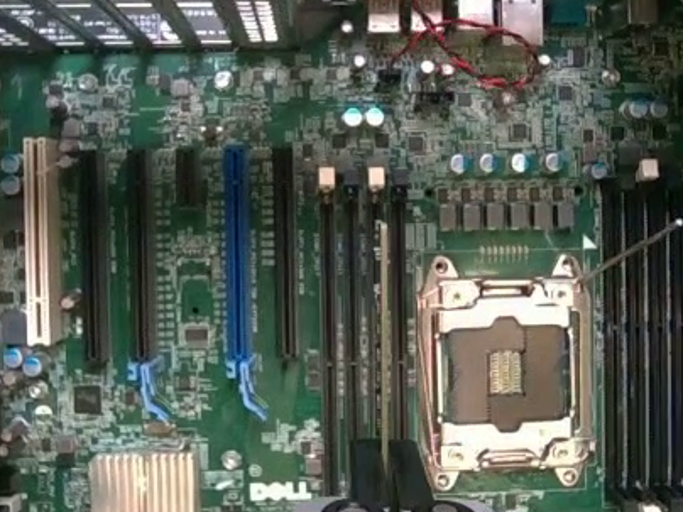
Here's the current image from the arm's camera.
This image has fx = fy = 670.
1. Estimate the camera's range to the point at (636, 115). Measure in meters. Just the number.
0.287
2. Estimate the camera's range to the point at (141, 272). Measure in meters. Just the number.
0.281
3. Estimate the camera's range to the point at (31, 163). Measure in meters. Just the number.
0.270
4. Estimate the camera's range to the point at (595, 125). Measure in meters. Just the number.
0.295
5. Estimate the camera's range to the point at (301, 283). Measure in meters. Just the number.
0.294
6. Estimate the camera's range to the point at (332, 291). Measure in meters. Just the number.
0.293
